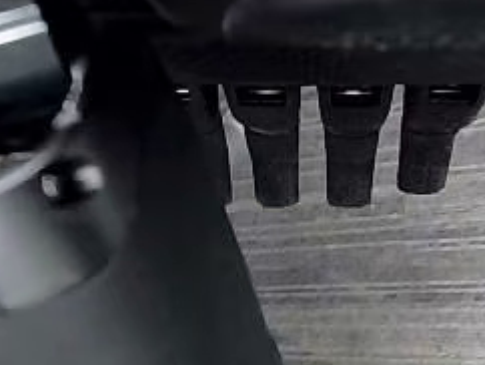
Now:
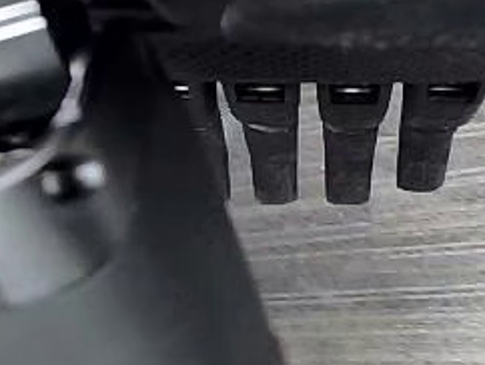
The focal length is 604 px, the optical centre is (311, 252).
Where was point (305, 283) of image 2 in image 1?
[336, 275]
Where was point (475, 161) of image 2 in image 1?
out of view
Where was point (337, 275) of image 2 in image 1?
[368, 267]
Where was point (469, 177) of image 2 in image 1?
out of view
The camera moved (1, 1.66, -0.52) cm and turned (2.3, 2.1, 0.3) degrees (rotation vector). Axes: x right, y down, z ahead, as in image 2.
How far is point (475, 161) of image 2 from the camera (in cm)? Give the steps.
Same point in image 1: out of view, so can't triangulate
Depth: about 60.4 cm
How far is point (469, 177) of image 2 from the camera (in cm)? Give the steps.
Same point in image 1: out of view, so can't triangulate
Depth: about 60.6 cm
